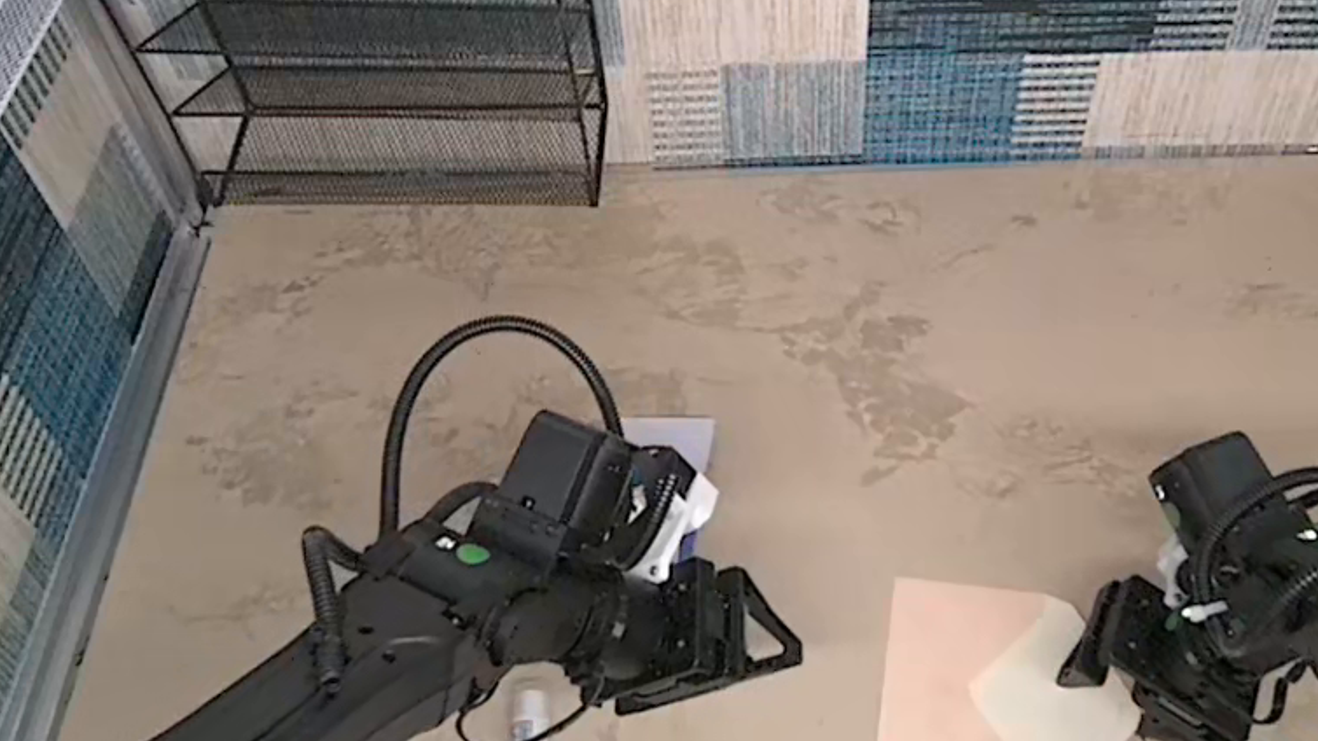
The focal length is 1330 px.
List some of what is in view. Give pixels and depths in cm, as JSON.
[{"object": "black wire shelf rack", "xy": [331, 4], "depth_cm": 111.7}]
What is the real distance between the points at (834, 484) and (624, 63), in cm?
41.9
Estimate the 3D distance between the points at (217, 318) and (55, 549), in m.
0.22
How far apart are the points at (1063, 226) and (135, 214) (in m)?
0.83
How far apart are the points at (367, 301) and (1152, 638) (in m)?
0.71
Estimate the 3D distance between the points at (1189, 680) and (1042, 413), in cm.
29.8
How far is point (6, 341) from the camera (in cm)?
98.4
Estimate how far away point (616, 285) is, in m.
1.16
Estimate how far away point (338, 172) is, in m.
1.24
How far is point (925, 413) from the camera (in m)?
1.06
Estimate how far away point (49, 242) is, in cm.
104.4
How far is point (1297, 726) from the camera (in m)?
0.90
